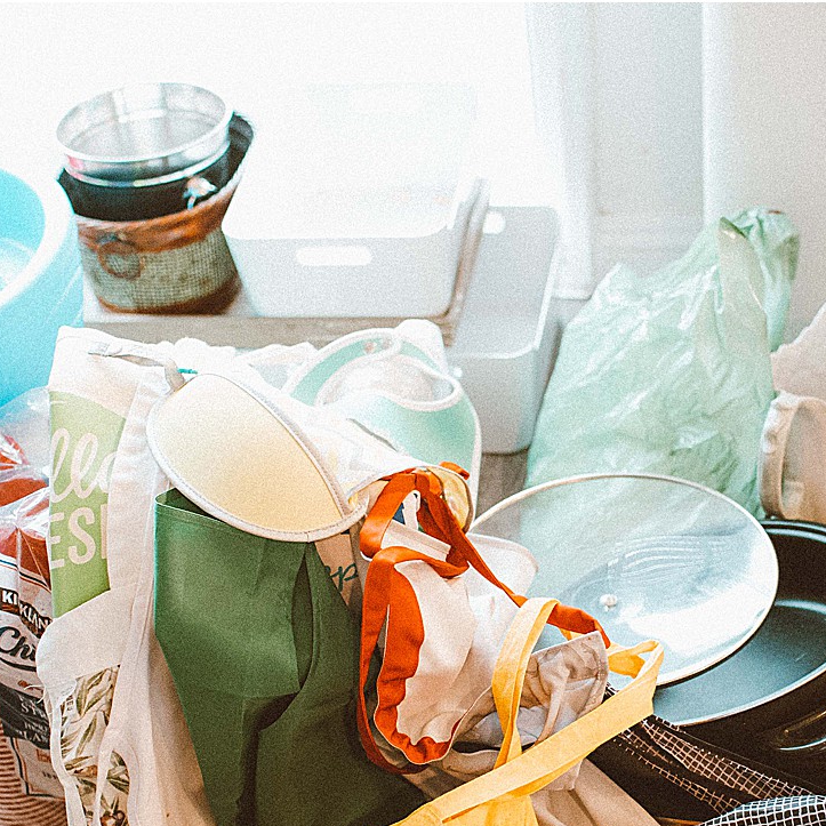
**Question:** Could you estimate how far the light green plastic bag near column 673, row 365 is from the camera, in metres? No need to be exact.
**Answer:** 1.9 m.

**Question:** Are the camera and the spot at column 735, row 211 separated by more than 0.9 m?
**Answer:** Yep.

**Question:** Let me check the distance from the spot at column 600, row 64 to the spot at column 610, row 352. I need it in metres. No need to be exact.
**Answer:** 0.4 m.

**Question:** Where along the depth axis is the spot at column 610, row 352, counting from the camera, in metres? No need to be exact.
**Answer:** 2.0 m.

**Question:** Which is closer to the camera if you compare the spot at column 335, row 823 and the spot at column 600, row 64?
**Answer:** The spot at column 335, row 823.

